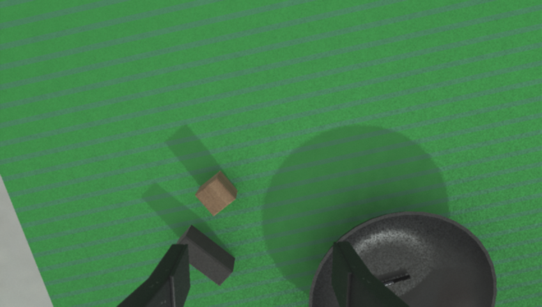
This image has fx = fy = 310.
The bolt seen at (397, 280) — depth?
About 12.3 inches
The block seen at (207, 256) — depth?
About 11.1 inches
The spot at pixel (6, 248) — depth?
About 37.4 inches
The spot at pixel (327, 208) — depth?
About 12.0 inches
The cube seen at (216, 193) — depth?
About 10.7 inches
